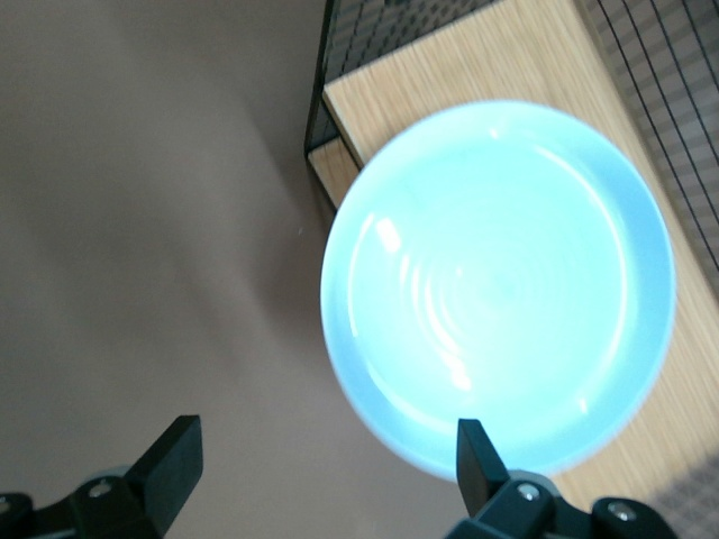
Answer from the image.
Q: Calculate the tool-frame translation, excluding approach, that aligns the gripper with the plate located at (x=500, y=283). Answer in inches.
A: Right by 3.2 inches and up by 1.8 inches
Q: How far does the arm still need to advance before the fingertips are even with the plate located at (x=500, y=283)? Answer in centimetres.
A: 6.5 centimetres
